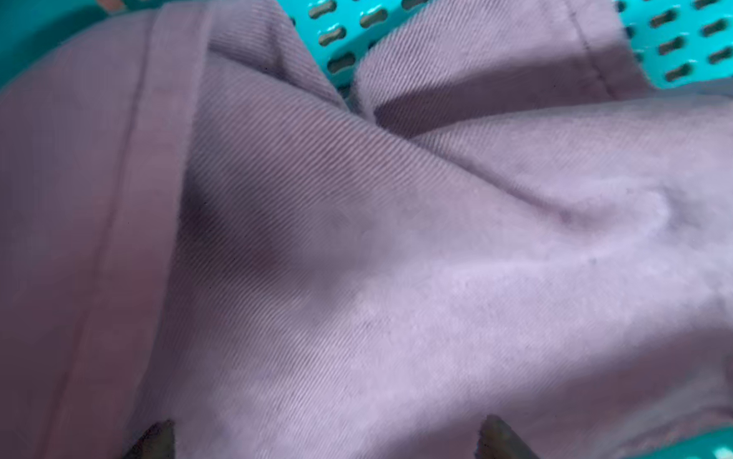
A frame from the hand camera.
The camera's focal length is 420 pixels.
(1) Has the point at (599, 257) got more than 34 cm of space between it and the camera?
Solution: No
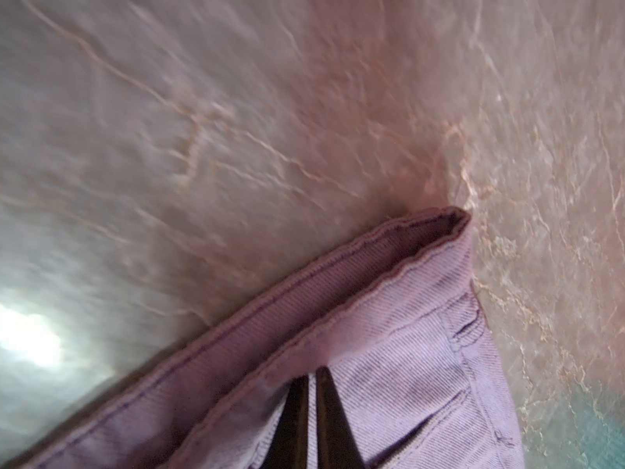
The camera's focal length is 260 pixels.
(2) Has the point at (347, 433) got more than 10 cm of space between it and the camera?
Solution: No
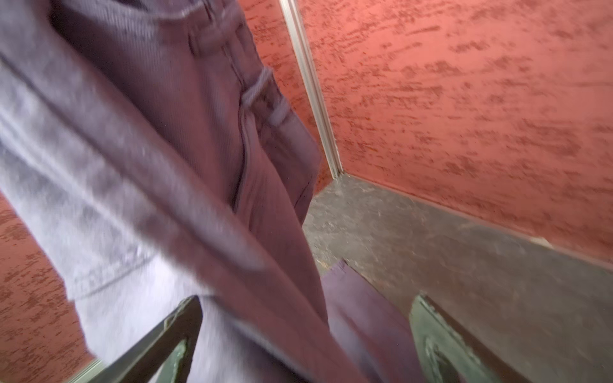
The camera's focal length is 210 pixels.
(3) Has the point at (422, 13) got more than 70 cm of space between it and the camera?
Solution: No
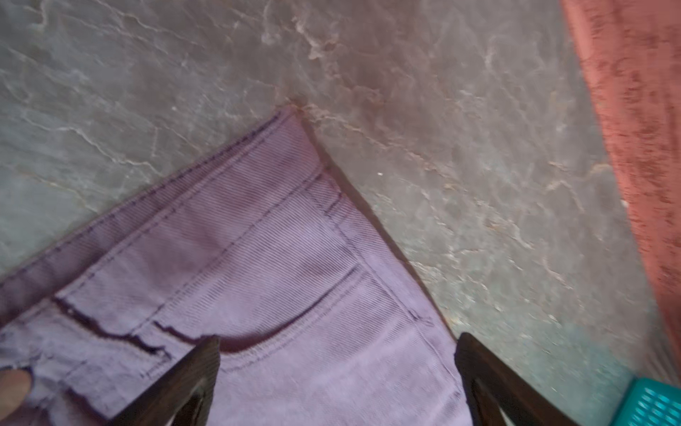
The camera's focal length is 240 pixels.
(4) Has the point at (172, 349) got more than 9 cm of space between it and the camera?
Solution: Yes
